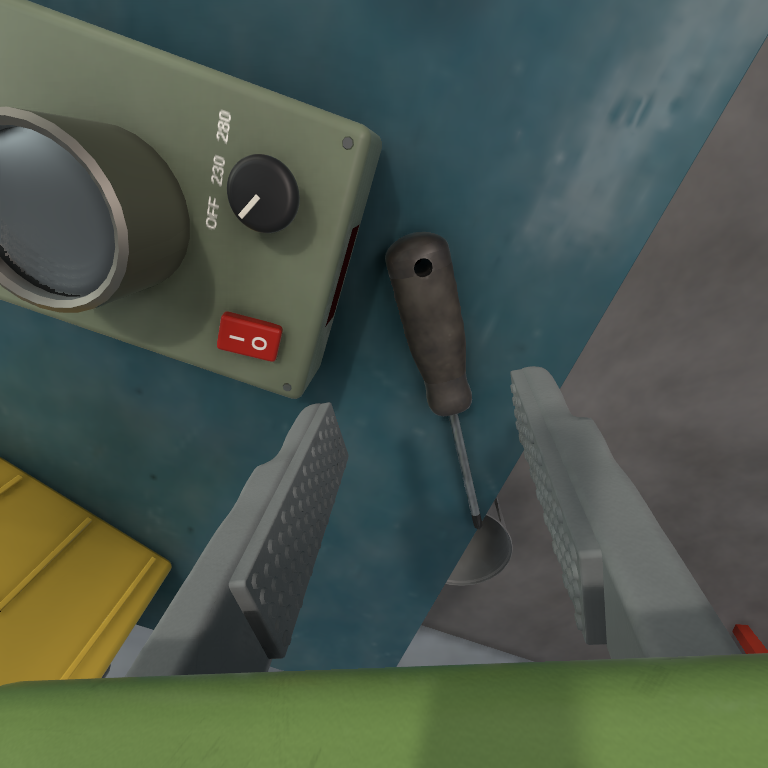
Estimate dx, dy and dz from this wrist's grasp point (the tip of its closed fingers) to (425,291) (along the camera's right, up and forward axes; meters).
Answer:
(0.006, 0.052, 0.063)

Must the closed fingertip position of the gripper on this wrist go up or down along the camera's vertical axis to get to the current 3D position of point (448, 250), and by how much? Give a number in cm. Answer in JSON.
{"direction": "up", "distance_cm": 7.1}

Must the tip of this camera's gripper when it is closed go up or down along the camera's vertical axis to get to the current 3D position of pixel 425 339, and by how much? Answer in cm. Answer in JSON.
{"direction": "up", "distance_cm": 3.0}

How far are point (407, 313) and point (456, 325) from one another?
0.026 meters

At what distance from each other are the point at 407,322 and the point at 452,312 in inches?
0.91

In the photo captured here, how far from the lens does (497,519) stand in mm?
932

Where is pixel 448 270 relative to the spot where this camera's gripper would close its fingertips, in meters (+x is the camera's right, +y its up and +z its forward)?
(0.018, 0.062, 0.062)

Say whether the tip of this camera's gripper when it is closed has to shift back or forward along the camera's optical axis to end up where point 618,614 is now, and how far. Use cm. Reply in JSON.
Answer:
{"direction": "back", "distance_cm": 8.4}

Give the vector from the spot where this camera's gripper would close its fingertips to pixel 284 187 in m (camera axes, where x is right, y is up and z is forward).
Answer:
(-0.051, 0.080, 0.014)

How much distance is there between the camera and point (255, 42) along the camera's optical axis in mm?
198

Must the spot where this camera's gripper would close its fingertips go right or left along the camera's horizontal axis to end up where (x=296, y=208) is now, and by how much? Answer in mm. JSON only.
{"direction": "left", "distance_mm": 48}

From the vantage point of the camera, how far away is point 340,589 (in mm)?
354

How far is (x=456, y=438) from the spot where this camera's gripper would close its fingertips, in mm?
125

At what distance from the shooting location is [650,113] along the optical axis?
0.634ft

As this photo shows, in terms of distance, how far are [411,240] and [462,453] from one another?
0.440ft

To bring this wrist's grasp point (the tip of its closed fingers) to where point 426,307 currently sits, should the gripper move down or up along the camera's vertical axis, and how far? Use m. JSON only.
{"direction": "up", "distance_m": 0.045}

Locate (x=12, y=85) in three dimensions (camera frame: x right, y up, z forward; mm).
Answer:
(-149, 120, 172)

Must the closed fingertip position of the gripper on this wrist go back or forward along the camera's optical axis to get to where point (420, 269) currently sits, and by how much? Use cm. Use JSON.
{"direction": "forward", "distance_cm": 7.5}

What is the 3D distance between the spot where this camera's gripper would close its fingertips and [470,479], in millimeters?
150

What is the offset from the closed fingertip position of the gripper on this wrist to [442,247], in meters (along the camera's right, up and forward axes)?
(0.014, 0.071, 0.057)
